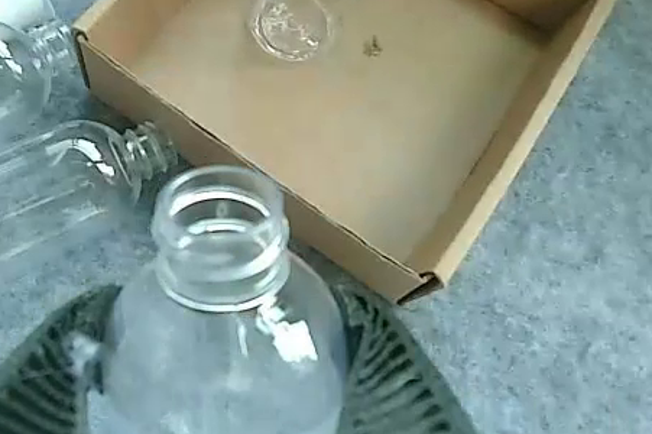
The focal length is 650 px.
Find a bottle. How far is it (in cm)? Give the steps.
Location: (224, 365)
Endpoints: (103, 347), (344, 347)
Span in pixels = 344 - 103 = 241 px
Physical span ~ 4.0 cm
Distance from the camera = focal length * physical span / span in pixels = 650 * 4.0 / 241 = 10.8 cm
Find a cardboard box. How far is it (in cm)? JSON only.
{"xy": [395, 148], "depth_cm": 26.4}
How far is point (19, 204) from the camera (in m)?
0.24
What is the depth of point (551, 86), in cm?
23.1
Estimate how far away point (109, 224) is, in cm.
24.2
